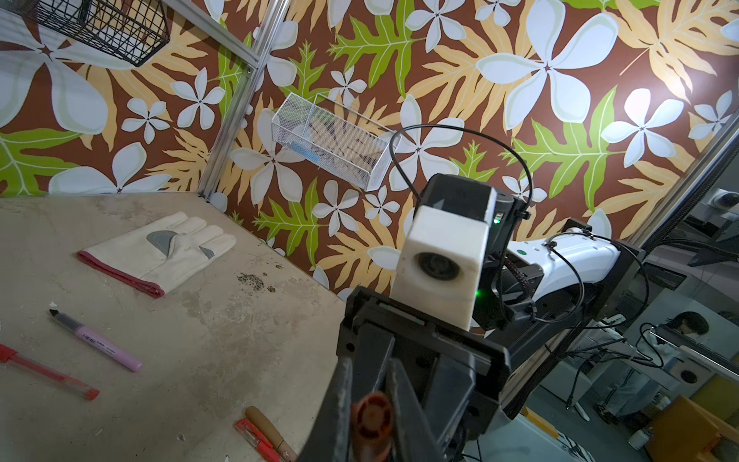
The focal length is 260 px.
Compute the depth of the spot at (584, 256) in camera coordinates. 32.3 cm
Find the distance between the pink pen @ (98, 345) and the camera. 30.0 cm
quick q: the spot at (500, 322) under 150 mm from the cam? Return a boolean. false
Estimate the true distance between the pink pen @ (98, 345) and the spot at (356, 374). 35.8 cm
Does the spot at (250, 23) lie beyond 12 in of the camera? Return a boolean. true
